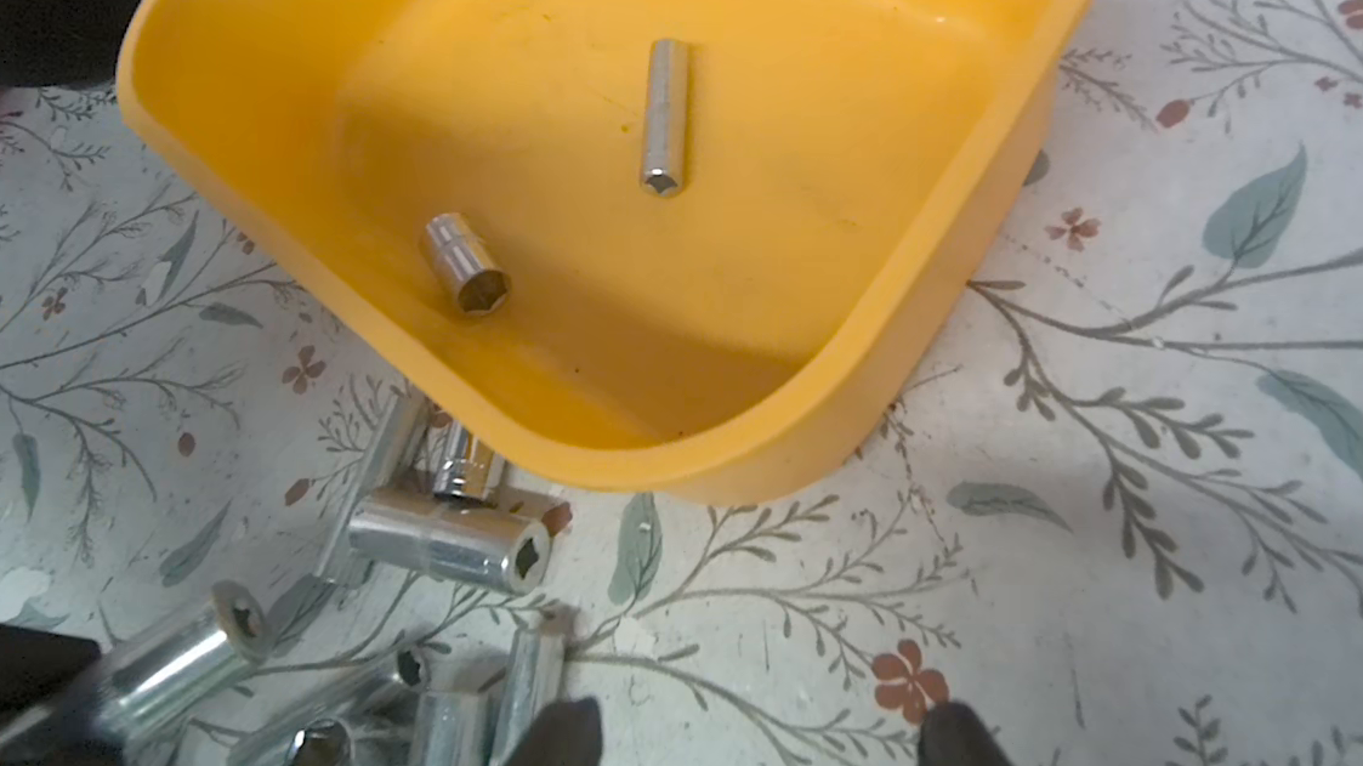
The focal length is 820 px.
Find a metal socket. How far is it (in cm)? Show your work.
Pixel: (459, 255)
Edge pixels: (432, 220), (494, 310)
Apparent size = √((494 - 432)² + (310 - 220)²) = 109 px
Actual size ≈ 3.0 cm
Distance = focal length × actual size / apparent size = 820 × 3.0 / 109 = 22.6 cm
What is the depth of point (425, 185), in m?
0.261
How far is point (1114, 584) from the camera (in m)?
0.162
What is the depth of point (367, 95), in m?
0.287
